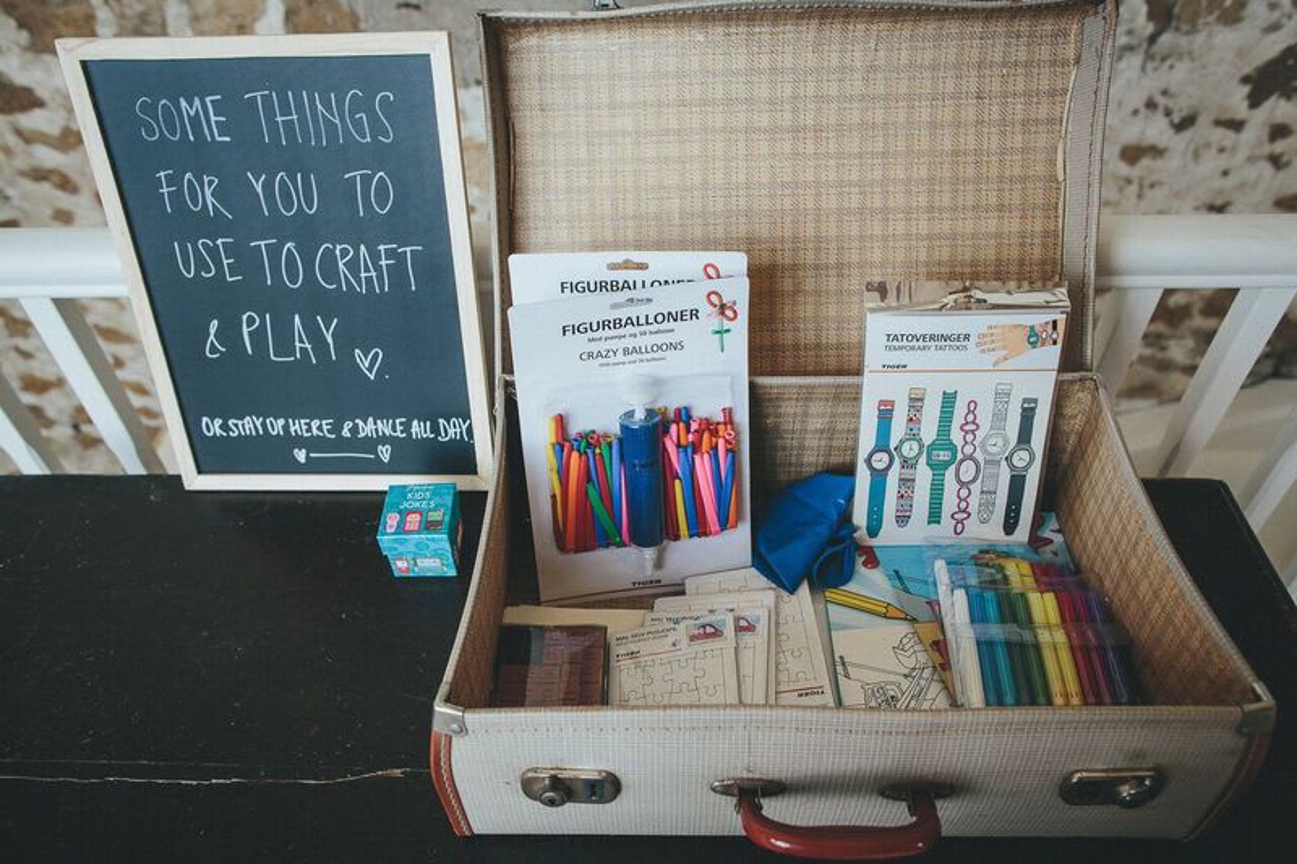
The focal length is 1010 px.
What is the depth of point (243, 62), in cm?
71.8
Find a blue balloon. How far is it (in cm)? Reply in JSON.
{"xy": [808, 534], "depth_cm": 78.1}
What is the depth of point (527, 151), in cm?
77.5
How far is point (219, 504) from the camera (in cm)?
86.5
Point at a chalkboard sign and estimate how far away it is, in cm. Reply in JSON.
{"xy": [295, 253], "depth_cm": 77.9}
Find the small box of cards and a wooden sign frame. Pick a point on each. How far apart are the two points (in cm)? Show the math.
Small box of cards: at (420, 529), depth ≈ 76.2 cm
Wooden sign frame: at (136, 278), depth ≈ 79.0 cm
Difference across the image ≈ 29.9 cm
Depth difference = 79.0 − 76.2 = 2.8 cm
Straight-line distance = √(difference across the image² + depth difference²) = √(29.9² + 2.8²) = 30.0 cm
